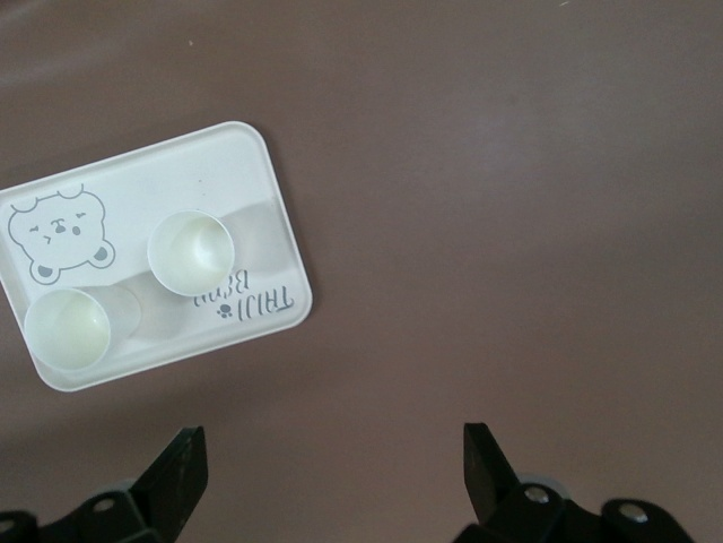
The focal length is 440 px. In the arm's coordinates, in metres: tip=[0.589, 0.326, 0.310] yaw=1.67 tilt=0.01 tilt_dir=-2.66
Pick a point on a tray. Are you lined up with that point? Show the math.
Tray: at (106, 204)
Where the gripper would land: (352, 297)
Offset right in the picture ≈ -0.258 m
Offset up in the picture ≈ 0.102 m
Picture right, in the arm's axes = (cos(yaw), sin(yaw)) = (cos(1.67), sin(1.67)) = (-0.099, 0.995)
Picture up, in the arm's axes = (-sin(yaw), cos(yaw)) = (-0.995, -0.099)
Move = offset right × picture right + offset up × picture up = -0.258 × (-0.099, 0.995) + 0.102 × (-0.995, -0.099) = (-0.076, -0.267) m
Goal = tip + move = (0.589, 0.326) + (-0.076, -0.267) = (0.513, 0.059) m
Length of the move = √((-0.076)² + (-0.267)²) = 0.278 m
Lined up (within 0.02 m)? 0.278 ≥ 0.02, so no
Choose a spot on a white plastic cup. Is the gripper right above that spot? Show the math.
White plastic cup: at (192, 253)
Where the gripper would land: (352, 297)
Offset right in the picture ≈ -0.158 m
Offset up in the picture ≈ 0.051 m
Picture right, in the arm's axes = (cos(yaw), sin(yaw)) = (cos(1.67), sin(1.67)) = (-0.099, 0.995)
Picture up, in the arm's axes = (-sin(yaw), cos(yaw)) = (-0.995, -0.099)
Move = offset right × picture right + offset up × picture up = -0.158 × (-0.099, 0.995) + 0.051 × (-0.995, -0.099) = (-0.035, -0.162) m
Goal = tip + move = (0.589, 0.326) + (-0.035, -0.162) = (0.554, 0.164) m
Length of the move = √((-0.035)² + (-0.162)²) = 0.166 m
Lined up (within 0.02 m)? 0.166 ≥ 0.02, so no
